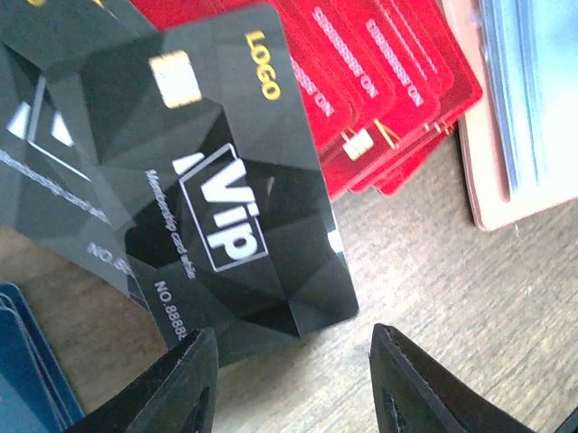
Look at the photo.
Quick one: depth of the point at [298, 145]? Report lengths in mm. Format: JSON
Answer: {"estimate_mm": 89}
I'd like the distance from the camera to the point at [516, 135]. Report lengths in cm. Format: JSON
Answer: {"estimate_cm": 11.8}
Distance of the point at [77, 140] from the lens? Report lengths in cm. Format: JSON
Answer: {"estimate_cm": 8.0}
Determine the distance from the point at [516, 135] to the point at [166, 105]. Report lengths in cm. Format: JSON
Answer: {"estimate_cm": 11.1}
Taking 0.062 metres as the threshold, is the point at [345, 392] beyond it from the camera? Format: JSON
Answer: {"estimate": true}
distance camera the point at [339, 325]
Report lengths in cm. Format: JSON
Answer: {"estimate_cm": 11.4}
